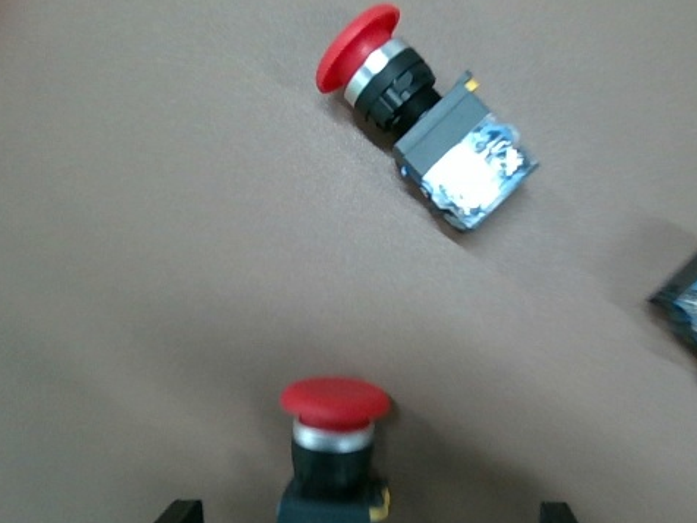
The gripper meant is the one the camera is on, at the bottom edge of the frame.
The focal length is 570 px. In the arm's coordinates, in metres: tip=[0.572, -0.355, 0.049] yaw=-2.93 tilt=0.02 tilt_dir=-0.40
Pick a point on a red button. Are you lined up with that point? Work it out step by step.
Red button: pixel (330, 507)
Going straight down, the gripper lands at: (385, 448)
Gap right in the image ≈ -0.018 m
Gap up in the image ≈ -0.012 m
Image right, in the arm's axes = (cos(yaw), sin(yaw)) = (cos(-2.93), sin(-2.93)) = (-0.978, -0.210)
Image up, in the arm's axes = (-sin(yaw), cos(yaw)) = (0.210, -0.978)
Move = gap right · image right + gap up · image up = -0.018 · (-0.978, -0.210) + (-0.012) · (0.210, -0.978) = (0.015, 0.016) m
Target = tip + move = (0.572, -0.355) + (0.015, 0.016) = (0.587, -0.339) m
Length of the move = √(0.015² + 0.016²) = 0.022 m
Lined up (within 0.02 m)? 0.022 ≥ 0.02, so no
